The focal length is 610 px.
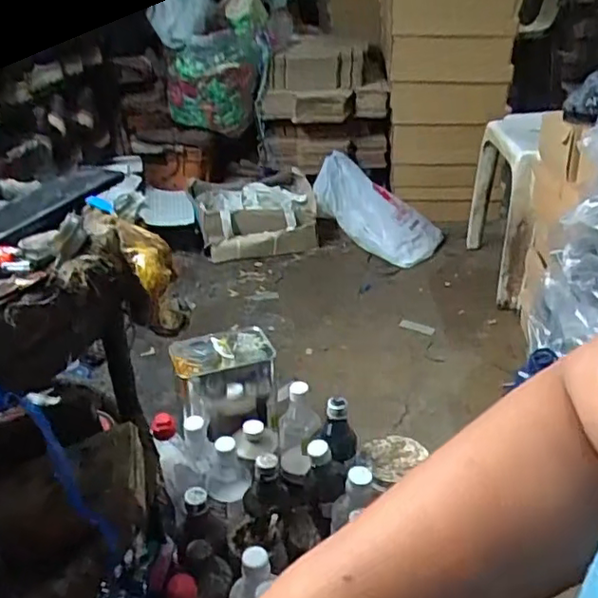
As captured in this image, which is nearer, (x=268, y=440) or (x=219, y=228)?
(x=268, y=440)

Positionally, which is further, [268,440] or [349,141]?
[349,141]

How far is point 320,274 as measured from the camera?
5.525 ft

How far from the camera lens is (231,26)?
176.8cm

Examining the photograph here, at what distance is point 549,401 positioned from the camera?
0.296m

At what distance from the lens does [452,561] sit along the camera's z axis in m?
0.275

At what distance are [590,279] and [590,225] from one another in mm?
77

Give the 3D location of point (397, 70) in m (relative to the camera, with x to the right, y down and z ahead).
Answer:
(0.285, -0.662, 1.758)

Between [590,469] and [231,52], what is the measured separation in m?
1.621

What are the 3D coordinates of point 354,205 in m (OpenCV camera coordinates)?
(0.157, -0.264, 1.712)

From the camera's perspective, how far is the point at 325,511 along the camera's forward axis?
2.837ft

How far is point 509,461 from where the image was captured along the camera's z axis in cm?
28.2

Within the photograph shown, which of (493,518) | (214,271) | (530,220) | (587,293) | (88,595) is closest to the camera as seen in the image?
(493,518)

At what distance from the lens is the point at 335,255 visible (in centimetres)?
178.1

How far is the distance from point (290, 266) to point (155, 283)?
3.853ft

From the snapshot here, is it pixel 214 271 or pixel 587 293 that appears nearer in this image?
pixel 587 293

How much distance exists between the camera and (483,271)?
1700 mm

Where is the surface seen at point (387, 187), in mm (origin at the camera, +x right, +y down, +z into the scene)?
(267, -335, 1821)

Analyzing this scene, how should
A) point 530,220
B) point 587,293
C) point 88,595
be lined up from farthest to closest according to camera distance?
point 530,220 > point 587,293 > point 88,595

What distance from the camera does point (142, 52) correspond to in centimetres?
173.7

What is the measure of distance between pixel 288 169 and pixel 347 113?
0.252 m

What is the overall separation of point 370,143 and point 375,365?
0.806 meters

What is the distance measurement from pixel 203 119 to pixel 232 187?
8.47 inches
